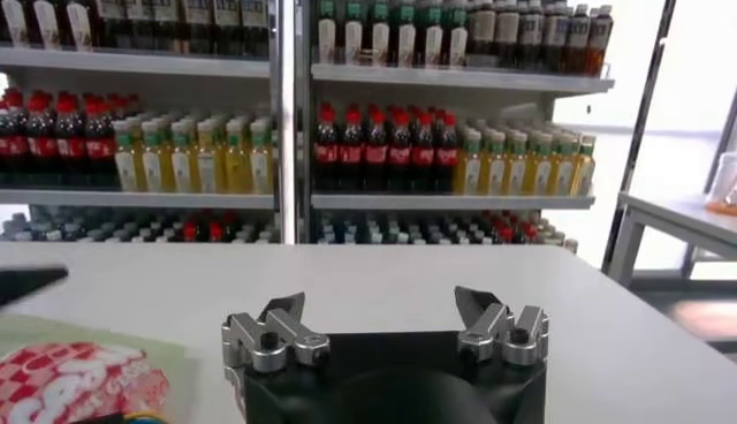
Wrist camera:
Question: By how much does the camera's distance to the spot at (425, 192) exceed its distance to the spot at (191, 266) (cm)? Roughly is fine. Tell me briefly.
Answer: About 65 centimeters.

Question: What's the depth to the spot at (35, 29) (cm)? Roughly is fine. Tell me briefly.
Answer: Close to 96 centimeters.

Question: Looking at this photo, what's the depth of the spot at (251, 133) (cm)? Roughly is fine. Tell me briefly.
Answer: Roughly 110 centimeters from the viewpoint.

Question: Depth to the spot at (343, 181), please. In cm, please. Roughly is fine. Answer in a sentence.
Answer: It's 113 centimeters away.

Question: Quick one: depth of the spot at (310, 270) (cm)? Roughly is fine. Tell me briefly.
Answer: Roughly 51 centimeters.

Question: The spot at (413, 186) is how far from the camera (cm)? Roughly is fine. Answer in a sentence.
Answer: I'd estimate 115 centimeters.

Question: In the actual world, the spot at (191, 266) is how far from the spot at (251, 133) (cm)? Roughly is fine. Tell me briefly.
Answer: ~68 centimeters

